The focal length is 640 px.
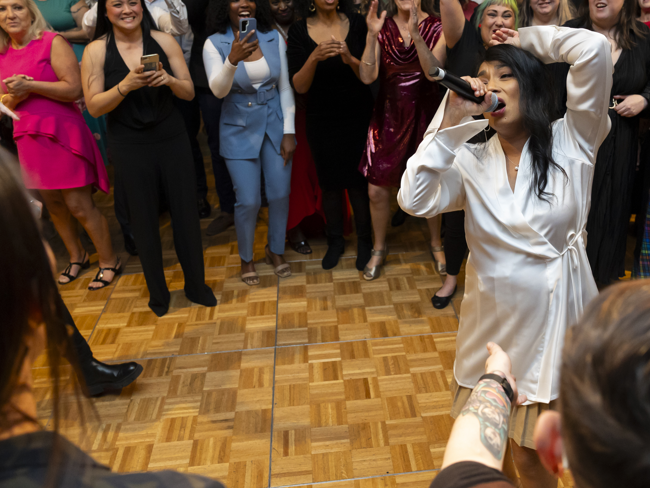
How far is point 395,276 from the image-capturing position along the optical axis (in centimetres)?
370

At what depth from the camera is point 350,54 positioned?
3.44 metres

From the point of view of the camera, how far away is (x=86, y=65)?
10.2 feet

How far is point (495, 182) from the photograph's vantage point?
67.1 inches

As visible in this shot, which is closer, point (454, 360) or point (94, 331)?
point (454, 360)

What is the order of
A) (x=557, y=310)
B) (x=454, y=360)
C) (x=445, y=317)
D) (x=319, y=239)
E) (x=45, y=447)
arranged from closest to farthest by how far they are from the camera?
(x=45, y=447), (x=557, y=310), (x=454, y=360), (x=445, y=317), (x=319, y=239)

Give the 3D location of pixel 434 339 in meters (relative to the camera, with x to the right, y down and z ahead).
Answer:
(0.53, 0.46, 3.06)

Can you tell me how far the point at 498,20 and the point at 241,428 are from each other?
208 cm

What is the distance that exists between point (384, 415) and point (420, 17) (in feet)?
6.67

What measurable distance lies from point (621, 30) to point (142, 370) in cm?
265

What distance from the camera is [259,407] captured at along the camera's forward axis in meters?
2.71

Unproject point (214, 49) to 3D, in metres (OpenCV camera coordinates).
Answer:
(-0.58, -1.03, 3.45)

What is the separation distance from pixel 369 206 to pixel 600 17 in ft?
5.52

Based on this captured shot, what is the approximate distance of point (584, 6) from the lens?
2868 millimetres

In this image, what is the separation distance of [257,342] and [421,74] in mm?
1606

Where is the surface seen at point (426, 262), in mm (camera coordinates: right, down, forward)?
(617, 108, 3827)

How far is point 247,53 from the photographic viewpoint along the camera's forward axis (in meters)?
3.12

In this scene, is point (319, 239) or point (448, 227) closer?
point (448, 227)

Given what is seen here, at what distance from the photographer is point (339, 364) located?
2.95 meters

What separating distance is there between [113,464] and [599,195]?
7.62 ft

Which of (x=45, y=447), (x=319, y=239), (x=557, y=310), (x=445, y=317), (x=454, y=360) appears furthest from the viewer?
(x=319, y=239)

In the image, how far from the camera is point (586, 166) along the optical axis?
1.72m
